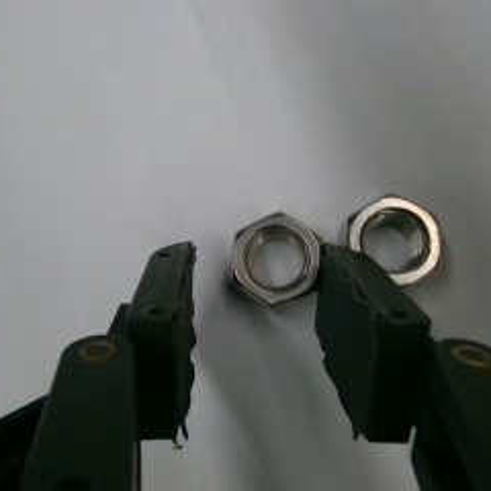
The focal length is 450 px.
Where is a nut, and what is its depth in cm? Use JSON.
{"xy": [277, 228], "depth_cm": 11.0}
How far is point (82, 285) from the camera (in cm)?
11.9
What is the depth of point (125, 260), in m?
0.12
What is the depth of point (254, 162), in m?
0.12
